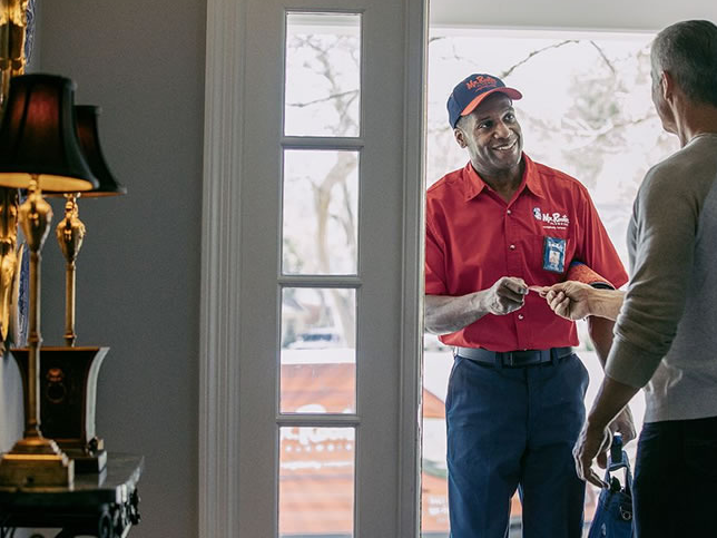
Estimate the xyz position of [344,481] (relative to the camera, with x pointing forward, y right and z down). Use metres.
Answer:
(3.05, -0.04, 0.64)

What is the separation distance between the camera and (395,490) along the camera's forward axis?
303cm

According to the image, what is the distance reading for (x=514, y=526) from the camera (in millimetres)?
4956

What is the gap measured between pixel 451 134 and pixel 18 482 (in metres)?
3.77

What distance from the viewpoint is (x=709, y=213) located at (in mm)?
2369

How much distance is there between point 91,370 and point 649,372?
4.26ft

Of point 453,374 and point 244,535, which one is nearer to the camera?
point 244,535

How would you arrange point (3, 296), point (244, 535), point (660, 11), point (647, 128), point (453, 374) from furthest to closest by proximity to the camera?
point (647, 128), point (660, 11), point (453, 374), point (244, 535), point (3, 296)

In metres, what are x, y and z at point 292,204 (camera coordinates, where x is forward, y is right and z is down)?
(3.06, -0.20, -0.19)

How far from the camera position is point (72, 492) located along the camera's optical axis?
2.06 meters

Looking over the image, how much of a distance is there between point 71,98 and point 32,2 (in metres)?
0.95

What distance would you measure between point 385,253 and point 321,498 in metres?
0.75

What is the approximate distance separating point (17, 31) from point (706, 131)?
167cm

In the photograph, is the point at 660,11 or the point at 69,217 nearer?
the point at 69,217

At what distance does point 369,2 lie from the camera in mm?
3070

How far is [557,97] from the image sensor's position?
5.51 metres

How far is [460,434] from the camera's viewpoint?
3.48 m

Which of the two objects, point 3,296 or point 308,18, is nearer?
point 3,296

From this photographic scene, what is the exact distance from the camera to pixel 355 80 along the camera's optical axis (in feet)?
10.1

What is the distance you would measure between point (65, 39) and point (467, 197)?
1.44m

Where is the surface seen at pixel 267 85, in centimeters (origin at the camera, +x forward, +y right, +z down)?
(306, -27, -54)

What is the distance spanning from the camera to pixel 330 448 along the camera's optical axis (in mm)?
3052

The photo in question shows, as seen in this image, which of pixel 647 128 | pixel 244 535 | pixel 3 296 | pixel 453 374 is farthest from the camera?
pixel 647 128
